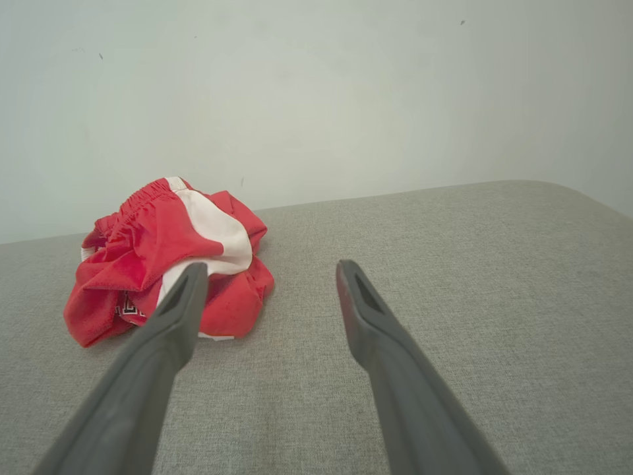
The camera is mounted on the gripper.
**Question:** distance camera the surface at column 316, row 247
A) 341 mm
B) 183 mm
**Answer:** A

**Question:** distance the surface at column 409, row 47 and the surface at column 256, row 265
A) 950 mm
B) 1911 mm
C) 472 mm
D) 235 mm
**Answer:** C

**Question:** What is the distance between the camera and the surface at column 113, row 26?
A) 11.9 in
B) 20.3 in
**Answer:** B

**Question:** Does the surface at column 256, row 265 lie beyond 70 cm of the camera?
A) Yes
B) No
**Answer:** B

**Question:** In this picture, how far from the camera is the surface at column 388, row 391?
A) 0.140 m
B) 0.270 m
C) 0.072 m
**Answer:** C

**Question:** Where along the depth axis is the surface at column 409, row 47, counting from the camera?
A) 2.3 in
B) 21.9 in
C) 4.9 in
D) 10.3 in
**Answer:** B

